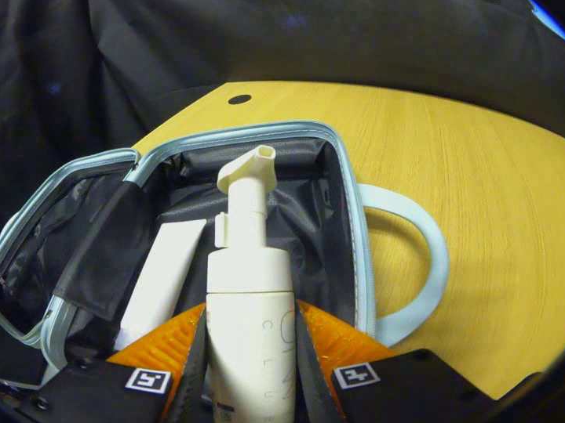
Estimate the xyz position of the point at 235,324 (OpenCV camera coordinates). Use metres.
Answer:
(-0.019, 0.058, 0.101)

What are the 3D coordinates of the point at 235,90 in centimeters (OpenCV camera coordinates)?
(-11.9, -37.5, 60.4)

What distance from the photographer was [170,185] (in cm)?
29.9

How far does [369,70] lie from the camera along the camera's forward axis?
0.476 m

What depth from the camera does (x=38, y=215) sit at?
9.81 inches

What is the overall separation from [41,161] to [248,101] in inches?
31.79

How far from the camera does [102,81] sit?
0.623m

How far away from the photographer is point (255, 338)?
0.098 metres

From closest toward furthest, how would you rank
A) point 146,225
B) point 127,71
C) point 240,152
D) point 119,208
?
point 119,208, point 146,225, point 240,152, point 127,71

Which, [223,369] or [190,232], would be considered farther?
[190,232]

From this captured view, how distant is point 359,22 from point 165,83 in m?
0.659

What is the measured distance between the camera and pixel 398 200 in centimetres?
22.8

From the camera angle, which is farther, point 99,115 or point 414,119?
point 99,115

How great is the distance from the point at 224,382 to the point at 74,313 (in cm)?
15.3

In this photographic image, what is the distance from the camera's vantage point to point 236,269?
112 mm

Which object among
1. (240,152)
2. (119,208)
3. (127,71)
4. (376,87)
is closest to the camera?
(119,208)

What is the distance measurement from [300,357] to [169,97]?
3.009 ft

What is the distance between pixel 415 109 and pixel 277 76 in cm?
36.9

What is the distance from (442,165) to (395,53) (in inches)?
13.20

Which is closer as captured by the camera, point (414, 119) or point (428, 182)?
point (428, 182)

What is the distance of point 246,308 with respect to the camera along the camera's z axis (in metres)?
0.104

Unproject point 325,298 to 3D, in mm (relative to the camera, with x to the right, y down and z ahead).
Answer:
(37, 82, 196)

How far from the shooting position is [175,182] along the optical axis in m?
0.301
